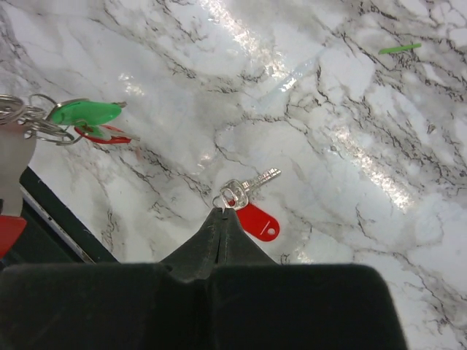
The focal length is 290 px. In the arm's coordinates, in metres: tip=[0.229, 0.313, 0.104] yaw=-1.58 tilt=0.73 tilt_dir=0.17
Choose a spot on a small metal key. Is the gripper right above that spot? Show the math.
Small metal key: pixel (236, 191)
Spot straight below the gripper: (245, 183)
Error right in the picture ≈ -0.008 m
Error up in the picture ≈ -0.007 m
Picture right, in the arm's axes = (cos(yaw), sin(yaw)) = (cos(-1.58), sin(-1.58)) = (-0.009, -1.000)
Picture up, in the arm's axes = (-sin(yaw), cos(yaw)) = (1.000, -0.009)
Move = error right × picture right + error up × picture up = -0.008 × (-0.009, -1.000) + (-0.007) × (1.000, -0.009) = (-0.007, 0.008) m
Goal = tip + move = (0.229, 0.313) + (-0.007, 0.008) = (0.222, 0.321) m
Length of the move = √((-0.007)² + 0.008²) = 0.011 m
Lined up (within 0.02 m)? 0.011 < 0.02, so yes
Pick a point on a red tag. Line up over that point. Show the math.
Red tag: pixel (257, 222)
Spot straight below the gripper: (245, 183)
Error right in the picture ≈ 0.009 m
Error up in the picture ≈ -0.033 m
Picture right, in the arm's axes = (cos(yaw), sin(yaw)) = (cos(-1.58), sin(-1.58)) = (-0.009, -1.000)
Picture up, in the arm's axes = (-sin(yaw), cos(yaw)) = (1.000, -0.009)
Move = error right × picture right + error up × picture up = 0.009 × (-0.009, -1.000) + (-0.033) × (1.000, -0.009) = (-0.033, -0.009) m
Goal = tip + move = (0.229, 0.313) + (-0.033, -0.009) = (0.196, 0.304) m
Length of the move = √((-0.033)² + (-0.009)²) = 0.034 m
Lined up before the move (within 0.02 m)? 0.034 ≥ 0.02, so no
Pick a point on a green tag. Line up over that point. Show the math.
Green tag: pixel (82, 112)
Spot straight below the gripper: (245, 183)
Error right in the picture ≈ -0.084 m
Error up in the picture ≈ 0.054 m
Picture right, in the arm's axes = (cos(yaw), sin(yaw)) = (cos(-1.58), sin(-1.58)) = (-0.009, -1.000)
Picture up, in the arm's axes = (-sin(yaw), cos(yaw)) = (1.000, -0.009)
Move = error right × picture right + error up × picture up = -0.084 × (-0.009, -1.000) + 0.054 × (1.000, -0.009) = (0.055, 0.084) m
Goal = tip + move = (0.229, 0.313) + (0.055, 0.084) = (0.284, 0.397) m
Length of the move = √(0.055² + 0.084²) = 0.100 m
Lined up before the move (within 0.02 m)? 0.100 ≥ 0.02, so no
